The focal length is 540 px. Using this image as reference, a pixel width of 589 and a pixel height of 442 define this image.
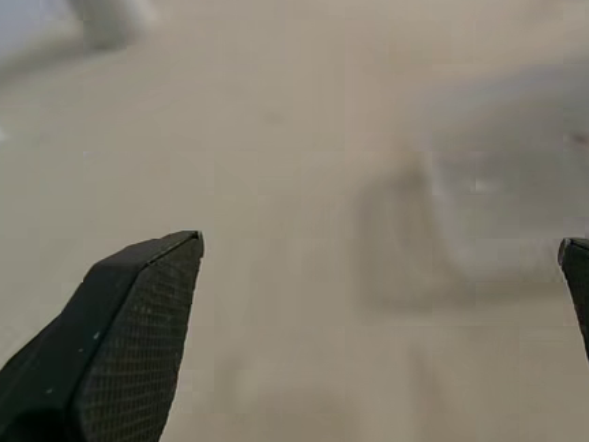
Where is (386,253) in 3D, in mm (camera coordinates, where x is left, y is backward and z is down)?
(-48, -274, 16)

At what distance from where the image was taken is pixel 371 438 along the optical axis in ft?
0.679

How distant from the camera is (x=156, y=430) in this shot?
80mm

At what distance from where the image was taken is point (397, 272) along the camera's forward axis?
0.263 metres

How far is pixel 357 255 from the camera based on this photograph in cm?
27.9

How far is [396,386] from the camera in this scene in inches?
8.67

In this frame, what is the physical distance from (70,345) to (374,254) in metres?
0.222

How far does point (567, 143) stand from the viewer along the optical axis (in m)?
0.291

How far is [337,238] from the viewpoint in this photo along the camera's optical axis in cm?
29.3

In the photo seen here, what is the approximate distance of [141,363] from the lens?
7.5 cm

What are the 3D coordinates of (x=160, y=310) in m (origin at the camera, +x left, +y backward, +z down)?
(0.020, -0.083, 0.013)

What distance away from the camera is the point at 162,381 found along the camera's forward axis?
8.3 cm

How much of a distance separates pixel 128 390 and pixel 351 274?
0.206 m

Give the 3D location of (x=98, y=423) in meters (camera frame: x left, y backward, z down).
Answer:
(0.022, -0.064, 0.023)
